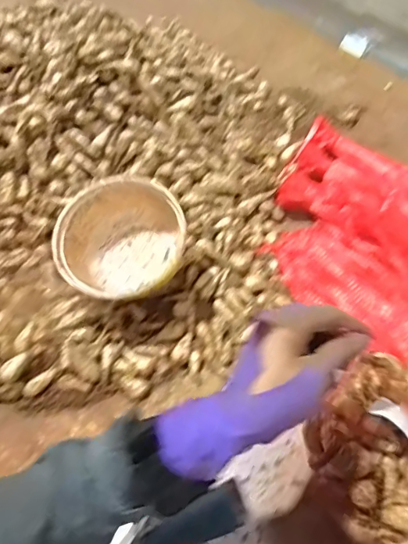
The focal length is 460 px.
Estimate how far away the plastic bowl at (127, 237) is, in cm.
64.4
